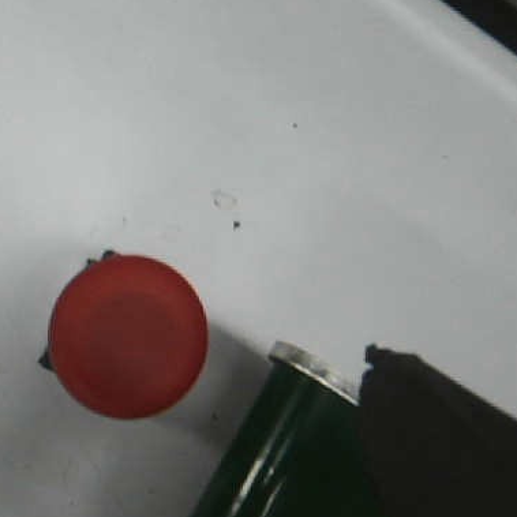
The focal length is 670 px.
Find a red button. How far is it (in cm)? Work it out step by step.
Pixel: (128, 330)
Edges: (72, 280), (185, 393)
Apparent size = √((185 - 72)² + (393 - 280)²) = 160 px
True size ≈ 3.8 cm
Distance from the camera = focal length × true size / apparent size = 670 × 3.8 / 160 = 15.9 cm
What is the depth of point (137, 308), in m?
0.160
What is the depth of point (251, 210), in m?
0.248
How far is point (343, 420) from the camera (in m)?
0.172
